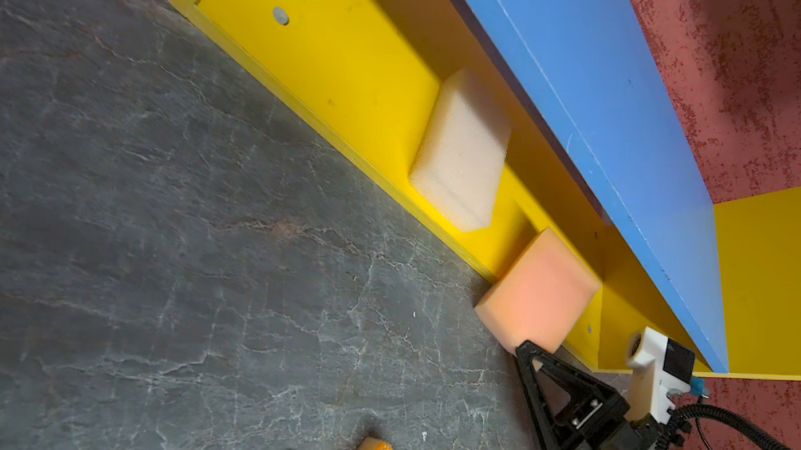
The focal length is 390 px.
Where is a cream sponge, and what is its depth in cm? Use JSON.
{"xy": [460, 151], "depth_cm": 29.5}
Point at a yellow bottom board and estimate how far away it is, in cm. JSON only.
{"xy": [332, 56], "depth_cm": 25.4}
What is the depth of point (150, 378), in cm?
17.0
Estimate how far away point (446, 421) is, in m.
0.293
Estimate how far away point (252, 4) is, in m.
0.219
